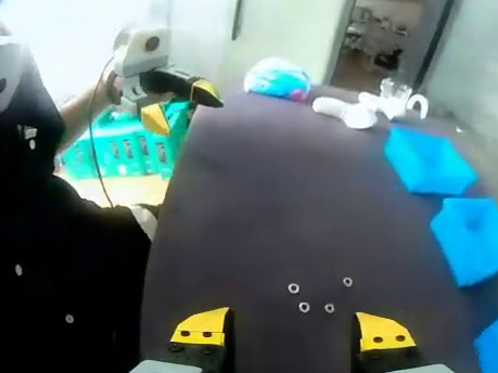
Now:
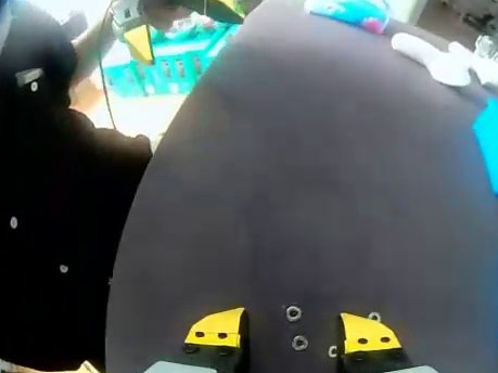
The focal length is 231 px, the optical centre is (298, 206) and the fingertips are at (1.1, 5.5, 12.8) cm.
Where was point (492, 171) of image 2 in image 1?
[404, 178]
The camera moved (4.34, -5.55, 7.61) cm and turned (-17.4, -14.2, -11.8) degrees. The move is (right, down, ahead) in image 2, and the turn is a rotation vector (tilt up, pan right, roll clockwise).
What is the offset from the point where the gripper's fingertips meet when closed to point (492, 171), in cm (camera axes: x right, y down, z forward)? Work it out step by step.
In image 1: (404, 178)
Lens distortion: too large to triangulate
Depth by eye ≈ 19.8 cm
Right of the camera ≈ 22.8 cm
Down from the camera ≈ -4.0 cm
From the fingertips = (right, down, depth) - fingertips = (22.8, -4.0, 19.8) - (1.1, 5.5, 12.8) = (21.7, -9.5, 7.0) cm
Between the fingers? no
